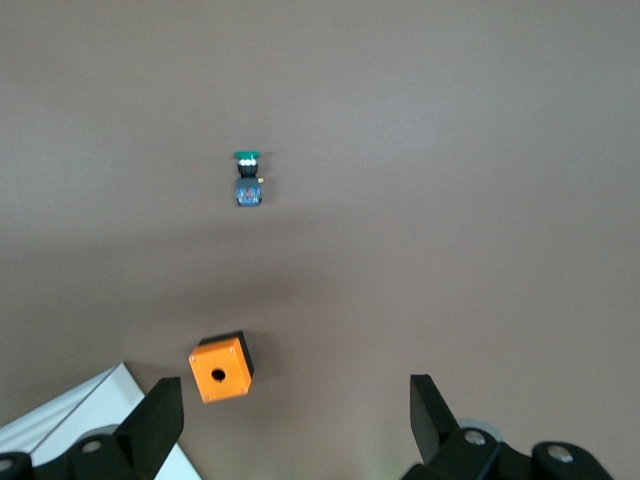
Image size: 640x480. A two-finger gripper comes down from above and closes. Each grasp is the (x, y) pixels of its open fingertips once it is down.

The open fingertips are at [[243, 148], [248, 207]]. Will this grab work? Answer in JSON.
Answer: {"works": true}

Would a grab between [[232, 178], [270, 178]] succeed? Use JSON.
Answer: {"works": true}

